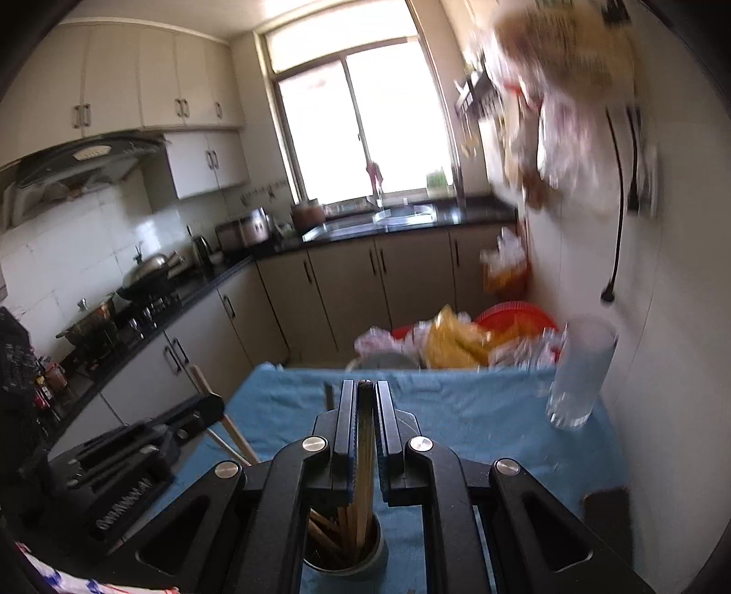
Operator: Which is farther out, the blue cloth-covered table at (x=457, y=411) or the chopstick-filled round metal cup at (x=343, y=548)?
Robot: the blue cloth-covered table
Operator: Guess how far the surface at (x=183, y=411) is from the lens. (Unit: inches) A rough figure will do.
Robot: 5 inches
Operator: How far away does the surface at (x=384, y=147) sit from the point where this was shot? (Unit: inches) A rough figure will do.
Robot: 65 inches
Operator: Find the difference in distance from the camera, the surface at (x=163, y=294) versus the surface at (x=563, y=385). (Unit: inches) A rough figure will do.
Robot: 34 inches
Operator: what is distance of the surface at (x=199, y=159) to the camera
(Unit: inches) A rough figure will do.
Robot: 53 inches
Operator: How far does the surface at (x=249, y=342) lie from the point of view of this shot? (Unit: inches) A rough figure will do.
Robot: 58 inches
